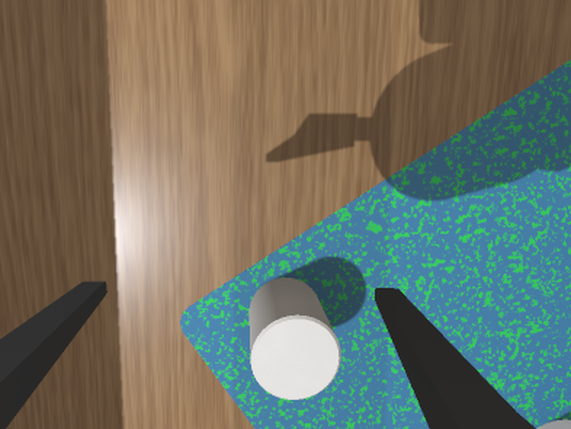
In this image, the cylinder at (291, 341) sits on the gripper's right.
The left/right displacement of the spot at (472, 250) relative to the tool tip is 13.6 centimetres right.
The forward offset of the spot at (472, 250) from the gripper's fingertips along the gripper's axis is 12.7 centimetres.
